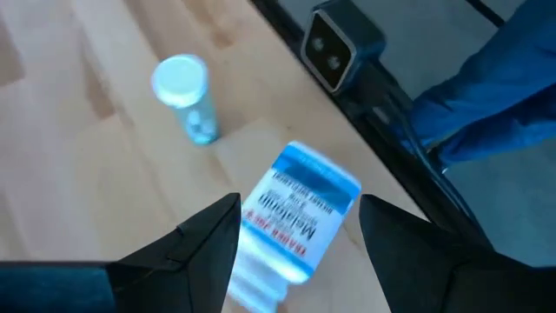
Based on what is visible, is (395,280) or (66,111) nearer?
(395,280)

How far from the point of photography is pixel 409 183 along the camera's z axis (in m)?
0.193

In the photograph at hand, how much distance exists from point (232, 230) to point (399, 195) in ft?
0.455

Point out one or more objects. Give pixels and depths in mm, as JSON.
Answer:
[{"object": "blue-labelled bottle", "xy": [295, 216], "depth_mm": 141}, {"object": "white cap", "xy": [188, 96], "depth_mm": 142}]

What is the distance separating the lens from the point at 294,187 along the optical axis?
0.482 ft

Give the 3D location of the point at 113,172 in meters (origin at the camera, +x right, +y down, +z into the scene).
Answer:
(-0.111, 0.009, 0.186)

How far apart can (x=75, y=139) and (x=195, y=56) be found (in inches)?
4.17

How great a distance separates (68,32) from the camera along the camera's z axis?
227 millimetres

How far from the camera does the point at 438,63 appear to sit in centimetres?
128.2

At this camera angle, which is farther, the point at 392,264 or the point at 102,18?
the point at 102,18

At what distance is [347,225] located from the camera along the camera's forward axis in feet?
0.595

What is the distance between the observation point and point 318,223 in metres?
0.141

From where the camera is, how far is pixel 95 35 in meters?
0.227

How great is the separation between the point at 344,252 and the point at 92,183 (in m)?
0.169

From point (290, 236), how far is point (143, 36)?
0.203m

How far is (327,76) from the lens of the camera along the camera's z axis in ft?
0.657

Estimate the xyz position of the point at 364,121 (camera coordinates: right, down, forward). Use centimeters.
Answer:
(6.3, -2.8, 21.0)

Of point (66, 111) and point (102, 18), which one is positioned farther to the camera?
point (102, 18)
